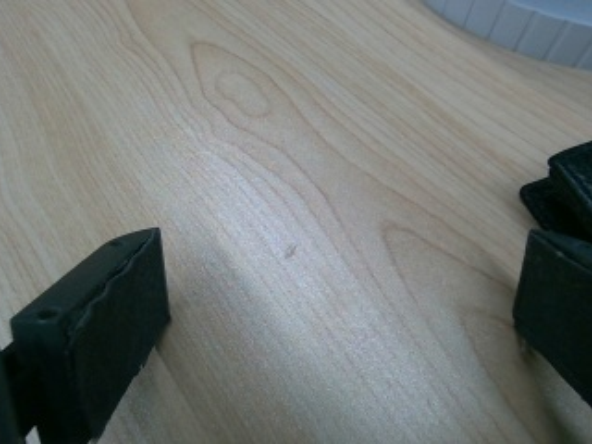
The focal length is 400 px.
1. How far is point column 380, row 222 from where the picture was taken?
11.0 cm.
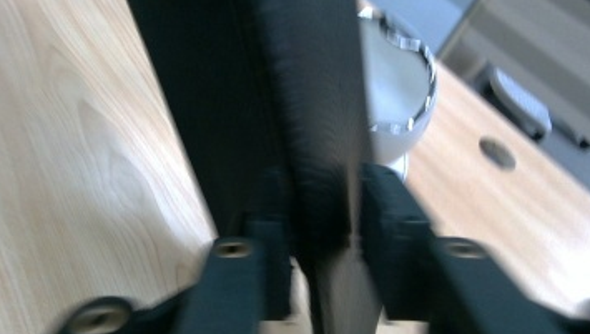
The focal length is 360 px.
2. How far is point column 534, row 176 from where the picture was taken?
41.8 cm.
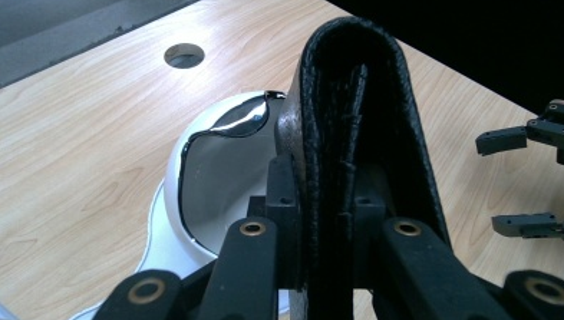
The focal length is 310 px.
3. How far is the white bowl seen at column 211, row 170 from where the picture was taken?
23.0 cm.
